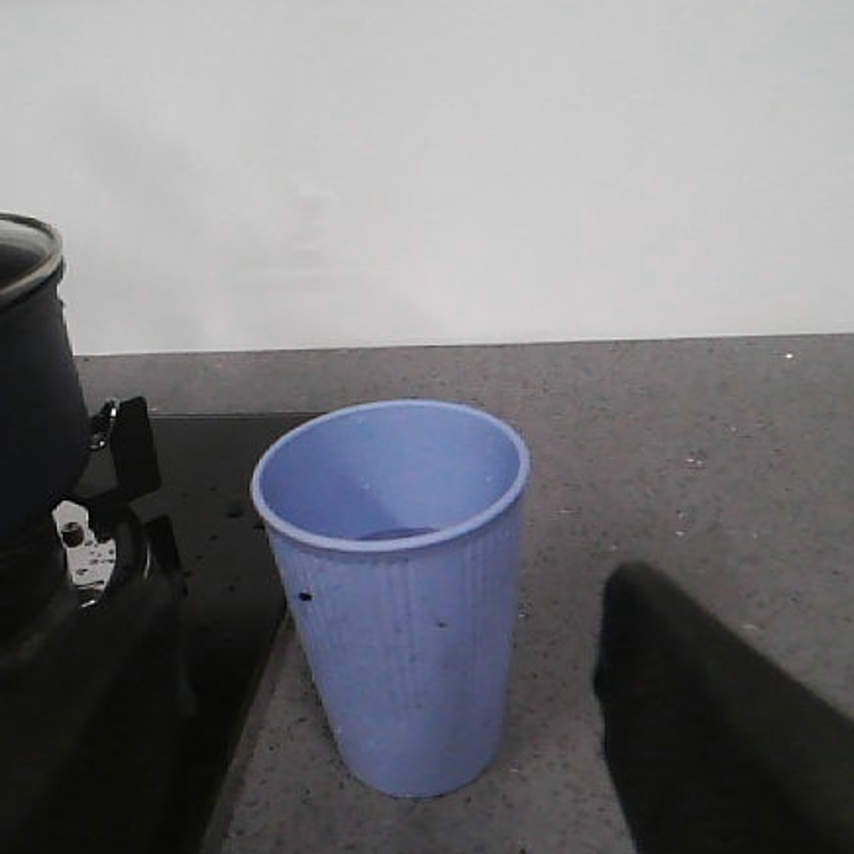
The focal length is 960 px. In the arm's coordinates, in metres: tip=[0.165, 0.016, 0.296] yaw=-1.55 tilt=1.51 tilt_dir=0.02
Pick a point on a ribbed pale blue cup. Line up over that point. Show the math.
Ribbed pale blue cup: pixel (397, 595)
Spot straight below the gripper: below the image
Error right in the image ≈ -0.010 m
Error up in the image ≈ 0.118 m
Image right, in the arm's axes = (cos(yaw), sin(yaw)) = (cos(-1.55), sin(-1.55)) = (0.021, -1.000)
Image up, in the arm's axes = (-sin(yaw), cos(yaw)) = (1.000, 0.021)
Move = error right × image right + error up × image up = -0.010 × (0.021, -1.000) + 0.118 × (1.000, 0.021) = (0.118, 0.012) m
Target = tip + move = (0.165, 0.016) + (0.118, 0.012) = (0.283, 0.028) m
Length of the move = √(0.118² + 0.012²) = 0.119 m
Lined up already (within 0.02 m)? 0.119 ≥ 0.02, so no
